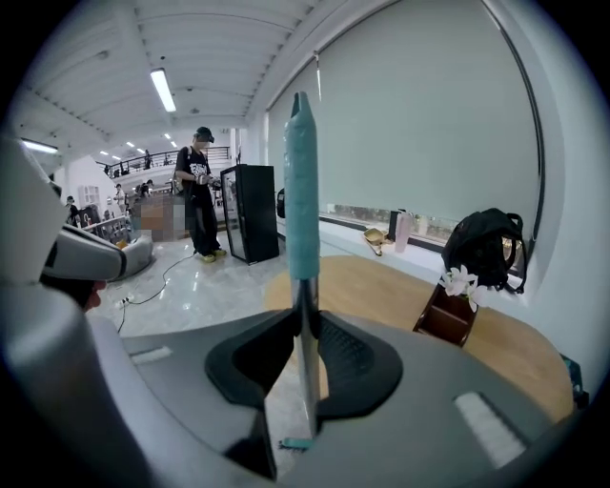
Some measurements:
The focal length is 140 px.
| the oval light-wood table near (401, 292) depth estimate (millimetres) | 393 |
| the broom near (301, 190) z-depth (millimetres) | 84 |
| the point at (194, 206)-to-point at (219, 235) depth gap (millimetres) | 1340 |
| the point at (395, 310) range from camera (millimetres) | 331 |
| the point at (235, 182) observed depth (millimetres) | 1253 |
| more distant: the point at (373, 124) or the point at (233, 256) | point at (233, 256) |
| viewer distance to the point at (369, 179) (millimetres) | 1026 |
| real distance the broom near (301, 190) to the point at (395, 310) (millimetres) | 403 |
